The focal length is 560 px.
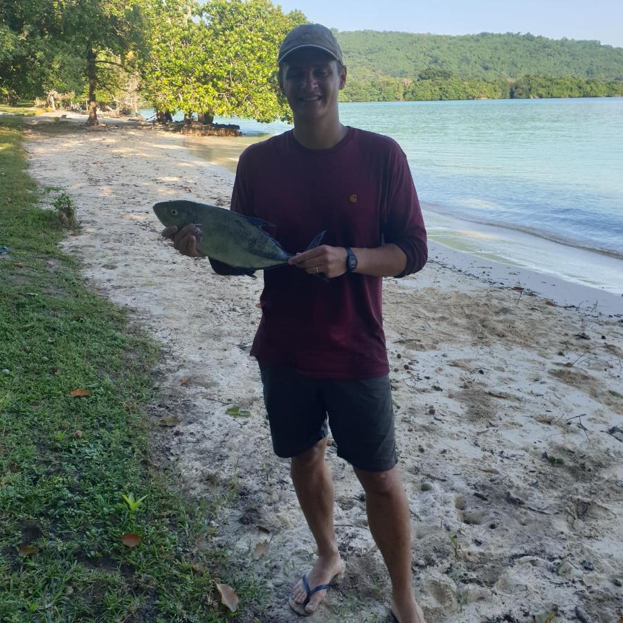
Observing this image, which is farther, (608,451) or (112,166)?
(112,166)

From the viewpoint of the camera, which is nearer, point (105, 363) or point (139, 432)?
point (139, 432)

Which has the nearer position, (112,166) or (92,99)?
(112,166)

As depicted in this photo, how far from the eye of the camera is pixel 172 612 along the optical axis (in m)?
2.27

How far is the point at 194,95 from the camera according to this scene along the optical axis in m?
34.4

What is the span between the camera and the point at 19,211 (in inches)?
327

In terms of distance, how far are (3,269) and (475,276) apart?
6.20 metres

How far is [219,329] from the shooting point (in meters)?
5.26

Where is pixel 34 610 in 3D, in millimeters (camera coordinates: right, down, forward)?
(-1068, 1153, 2145)

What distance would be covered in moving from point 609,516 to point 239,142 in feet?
109

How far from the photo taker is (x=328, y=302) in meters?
2.01

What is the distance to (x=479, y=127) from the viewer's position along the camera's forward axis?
2080 inches

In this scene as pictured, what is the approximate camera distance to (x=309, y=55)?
1.97 m

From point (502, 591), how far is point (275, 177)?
6.80ft

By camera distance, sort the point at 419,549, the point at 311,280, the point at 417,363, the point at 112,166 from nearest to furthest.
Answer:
the point at 311,280 < the point at 419,549 < the point at 417,363 < the point at 112,166

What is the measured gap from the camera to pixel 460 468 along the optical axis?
344 centimetres

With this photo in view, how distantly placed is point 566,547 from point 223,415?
2177 millimetres

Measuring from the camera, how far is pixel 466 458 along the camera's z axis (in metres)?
3.55

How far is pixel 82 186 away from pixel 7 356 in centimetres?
888

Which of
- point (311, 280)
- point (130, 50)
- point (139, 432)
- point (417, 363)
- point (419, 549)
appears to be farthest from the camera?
point (130, 50)

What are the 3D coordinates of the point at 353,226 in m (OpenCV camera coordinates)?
(0.15, -0.30, 1.98)

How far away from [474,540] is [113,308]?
3.83 meters

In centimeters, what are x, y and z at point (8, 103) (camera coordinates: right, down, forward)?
(-2833, -1946, 5209)
